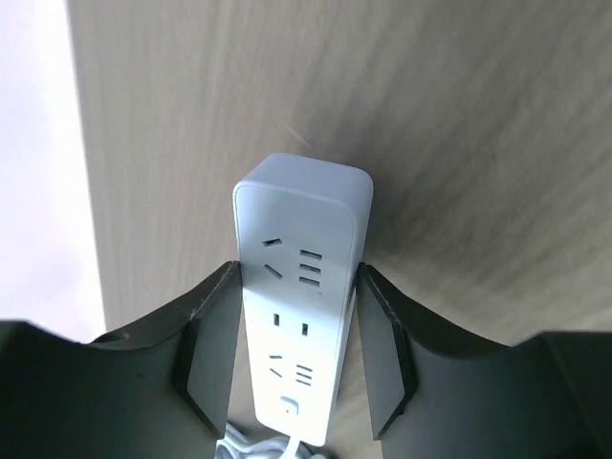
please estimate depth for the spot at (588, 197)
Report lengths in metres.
Close to 0.101 metres.
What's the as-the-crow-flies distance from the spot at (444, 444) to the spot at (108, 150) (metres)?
About 0.320 metres, straight-line.
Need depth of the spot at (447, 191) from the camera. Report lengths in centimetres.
Around 12.7 centimetres.
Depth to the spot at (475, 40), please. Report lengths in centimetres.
10.3 centimetres, roughly.
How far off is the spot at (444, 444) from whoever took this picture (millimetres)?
Somewhere near 62 millimetres.
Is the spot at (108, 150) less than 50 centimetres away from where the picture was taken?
Yes.
